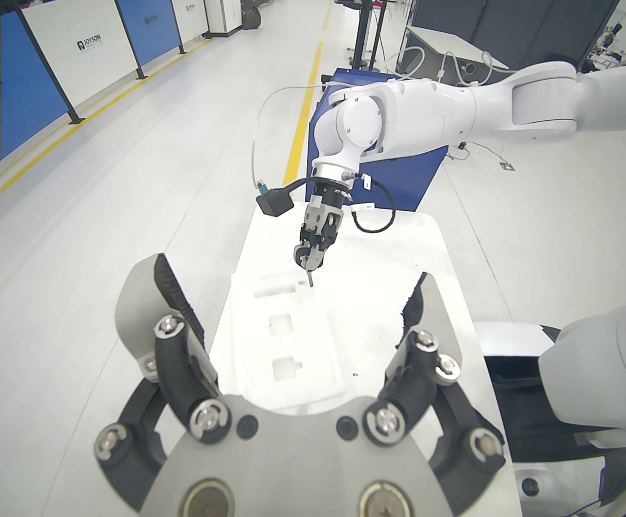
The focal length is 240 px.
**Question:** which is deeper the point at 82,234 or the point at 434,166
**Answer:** point at 82,234

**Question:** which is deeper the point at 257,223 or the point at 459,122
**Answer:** point at 257,223

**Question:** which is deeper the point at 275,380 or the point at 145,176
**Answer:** point at 145,176

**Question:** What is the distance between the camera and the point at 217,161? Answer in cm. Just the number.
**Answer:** 197.5

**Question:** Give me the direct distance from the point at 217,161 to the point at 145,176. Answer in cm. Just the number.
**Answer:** 58.8

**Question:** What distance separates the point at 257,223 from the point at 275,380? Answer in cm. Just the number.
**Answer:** 45.6

